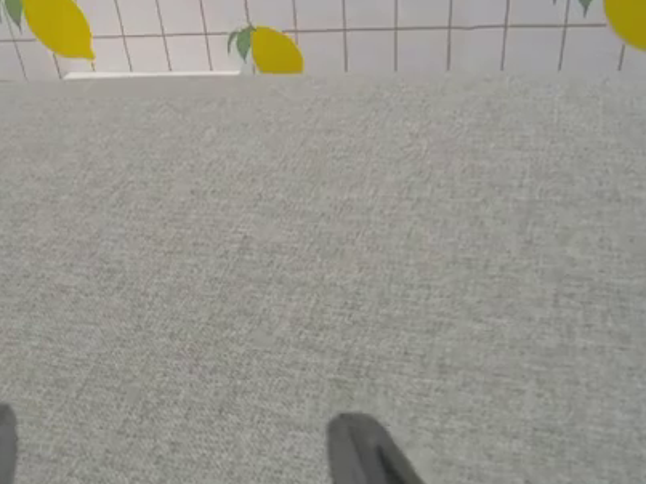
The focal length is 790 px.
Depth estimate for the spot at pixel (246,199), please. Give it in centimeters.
Roughly 23.6 cm.
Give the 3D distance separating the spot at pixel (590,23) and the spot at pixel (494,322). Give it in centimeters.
approx 64.0 cm
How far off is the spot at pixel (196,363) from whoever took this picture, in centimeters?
I'd say 17.8 cm.
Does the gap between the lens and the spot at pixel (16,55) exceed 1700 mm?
no
